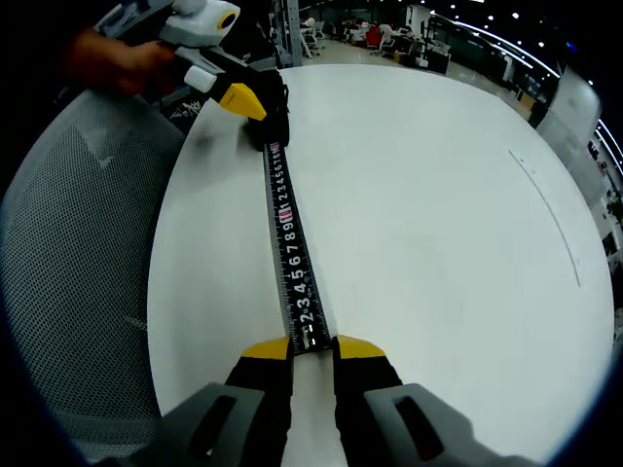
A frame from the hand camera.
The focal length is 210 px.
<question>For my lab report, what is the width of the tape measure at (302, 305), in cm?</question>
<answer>2.3 centimeters</answer>
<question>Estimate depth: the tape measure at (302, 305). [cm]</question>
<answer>12.4 centimeters</answer>
